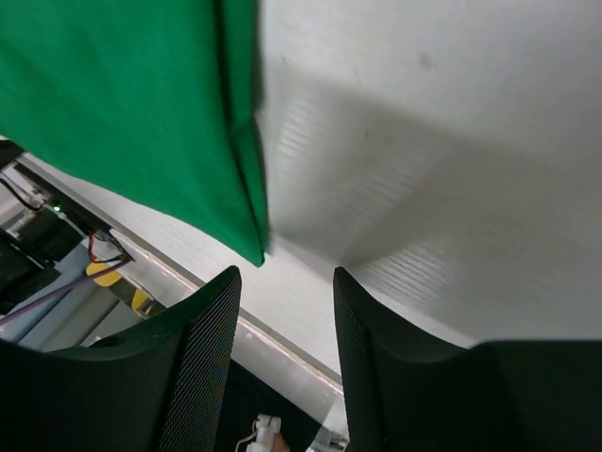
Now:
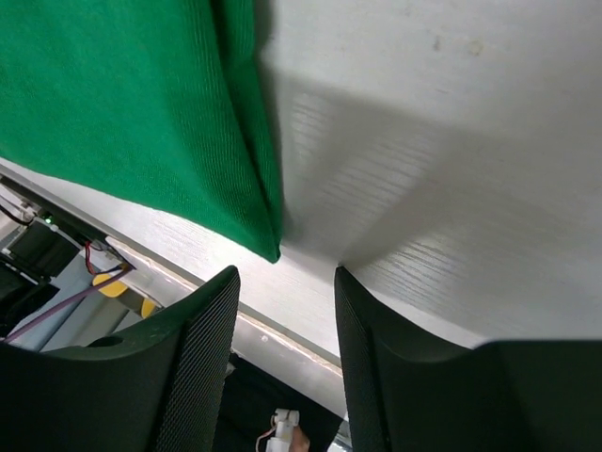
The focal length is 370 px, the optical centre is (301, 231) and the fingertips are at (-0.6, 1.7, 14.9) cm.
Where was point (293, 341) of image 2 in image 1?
[275, 340]
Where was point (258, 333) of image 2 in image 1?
[243, 331]
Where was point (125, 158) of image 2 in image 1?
[144, 172]
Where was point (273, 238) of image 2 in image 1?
[258, 246]
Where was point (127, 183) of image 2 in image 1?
[142, 190]
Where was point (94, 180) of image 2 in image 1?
[114, 185]
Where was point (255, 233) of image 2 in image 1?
[244, 242]
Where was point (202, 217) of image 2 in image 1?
[202, 225]
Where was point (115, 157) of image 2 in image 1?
[135, 170]
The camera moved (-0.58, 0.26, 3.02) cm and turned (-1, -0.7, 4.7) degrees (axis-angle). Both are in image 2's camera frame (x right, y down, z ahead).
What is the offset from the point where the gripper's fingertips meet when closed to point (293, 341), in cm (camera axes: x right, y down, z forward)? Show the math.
Same point in image 1: (275, 340)
Lens distortion: small
Corrected for the turn = (275, 340) rotated by (1, 0.7, -4.7) degrees = (288, 335)
Parallax in y = 335 - 341 = -6 px, too small to triangulate
Depth by eye ≈ 33.9 cm
Right of the camera = (x - centre x) × depth / focal length = (293 - 301) × 33.9 / 370 = -0.7 cm
Down from the camera = (y - centre y) × depth / focal length = (341 - 231) × 33.9 / 370 = 10.1 cm
From the fingertips = (right, down, depth) - fingertips = (-0.7, 10.1, 33.9) - (-0.6, 1.7, 14.9) = (-0.1, 8.4, 19.0) cm
Between the fingers? no
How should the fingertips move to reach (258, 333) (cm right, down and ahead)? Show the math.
Same point in image 1: (243, 331)
Lens distortion: small
Corrected for the turn = (243, 331) rotated by (1, 0.7, -4.7) degrees = (256, 328)
Parallax in y = 328 - 333 = -5 px, too small to triangulate
Depth by eye ≈ 38.9 cm
Right of the camera = (x - centre x) × depth / focal length = (258 - 301) × 38.9 / 370 = -4.5 cm
Down from the camera = (y - centre y) × depth / focal length = (333 - 231) × 38.9 / 370 = 10.7 cm
From the fingertips = (right, down, depth) - fingertips = (-4.5, 10.7, 38.9) - (-0.6, 1.7, 14.9) = (-3.9, 9.0, 24.0) cm
Between the fingers? no
